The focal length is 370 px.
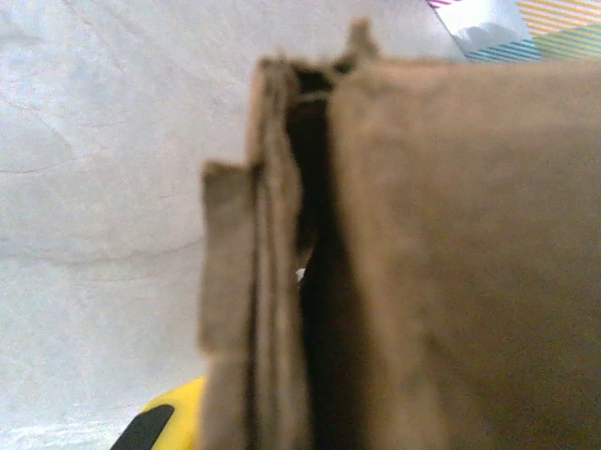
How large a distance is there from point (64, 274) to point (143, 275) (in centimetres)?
4.6

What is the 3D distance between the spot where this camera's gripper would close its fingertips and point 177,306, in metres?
0.195

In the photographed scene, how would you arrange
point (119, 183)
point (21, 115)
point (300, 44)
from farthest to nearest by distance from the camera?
point (300, 44)
point (119, 183)
point (21, 115)

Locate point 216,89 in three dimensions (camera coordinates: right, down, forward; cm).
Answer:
(-5.6, -9.7, 26.0)

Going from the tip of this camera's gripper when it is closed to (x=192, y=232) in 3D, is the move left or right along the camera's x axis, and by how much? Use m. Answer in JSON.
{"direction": "left", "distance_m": 0.075}

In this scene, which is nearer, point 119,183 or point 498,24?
point 119,183

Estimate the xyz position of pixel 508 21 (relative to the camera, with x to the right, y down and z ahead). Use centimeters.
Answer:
(23.8, -22.9, 40.7)

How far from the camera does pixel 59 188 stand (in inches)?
8.15

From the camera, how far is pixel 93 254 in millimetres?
224

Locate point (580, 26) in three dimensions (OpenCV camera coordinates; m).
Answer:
(0.303, -0.212, 0.388)

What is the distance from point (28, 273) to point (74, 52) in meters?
0.125

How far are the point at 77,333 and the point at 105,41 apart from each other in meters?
0.175

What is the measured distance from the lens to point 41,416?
21.9 cm

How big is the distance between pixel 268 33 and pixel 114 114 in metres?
0.134

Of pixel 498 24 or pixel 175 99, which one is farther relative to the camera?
pixel 498 24

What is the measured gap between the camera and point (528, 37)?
424mm

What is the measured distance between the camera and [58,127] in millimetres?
202

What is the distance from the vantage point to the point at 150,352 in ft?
0.846

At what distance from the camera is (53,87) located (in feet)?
0.649

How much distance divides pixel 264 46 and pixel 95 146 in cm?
14.6

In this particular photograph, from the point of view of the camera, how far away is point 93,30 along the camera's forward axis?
0.206 meters

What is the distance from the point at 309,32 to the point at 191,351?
10.79 inches

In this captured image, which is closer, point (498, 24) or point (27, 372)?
point (27, 372)

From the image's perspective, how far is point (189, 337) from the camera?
0.276 meters

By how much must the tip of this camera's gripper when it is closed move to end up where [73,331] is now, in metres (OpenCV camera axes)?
(-0.136, 0.029, 0.130)

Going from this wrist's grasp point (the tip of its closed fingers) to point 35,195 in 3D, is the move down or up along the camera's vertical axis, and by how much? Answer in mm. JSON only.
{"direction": "up", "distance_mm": 52}

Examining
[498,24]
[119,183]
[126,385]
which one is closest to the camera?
[119,183]
